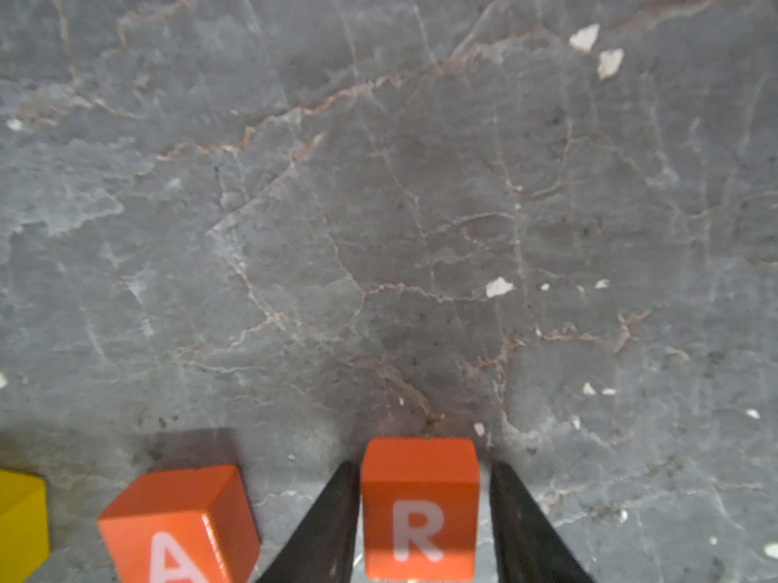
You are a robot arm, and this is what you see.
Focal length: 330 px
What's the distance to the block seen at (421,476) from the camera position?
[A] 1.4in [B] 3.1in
[B] 3.1in
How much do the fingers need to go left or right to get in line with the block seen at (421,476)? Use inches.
left by 0.1in
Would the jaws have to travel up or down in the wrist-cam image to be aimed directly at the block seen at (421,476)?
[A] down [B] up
[B] up
